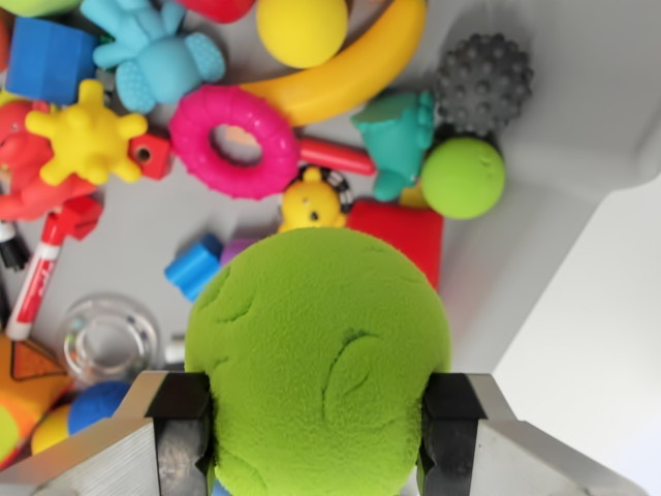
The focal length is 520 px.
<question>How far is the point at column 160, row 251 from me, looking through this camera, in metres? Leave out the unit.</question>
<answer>0.45</answer>
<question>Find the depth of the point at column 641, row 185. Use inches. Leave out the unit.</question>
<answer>13</answer>
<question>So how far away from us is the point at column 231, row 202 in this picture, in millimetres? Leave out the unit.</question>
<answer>435</answer>
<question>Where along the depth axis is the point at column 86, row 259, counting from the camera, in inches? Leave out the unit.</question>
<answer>18</answer>
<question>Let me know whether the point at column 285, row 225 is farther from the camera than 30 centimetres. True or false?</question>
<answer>true</answer>
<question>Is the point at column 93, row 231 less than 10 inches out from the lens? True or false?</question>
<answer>false</answer>
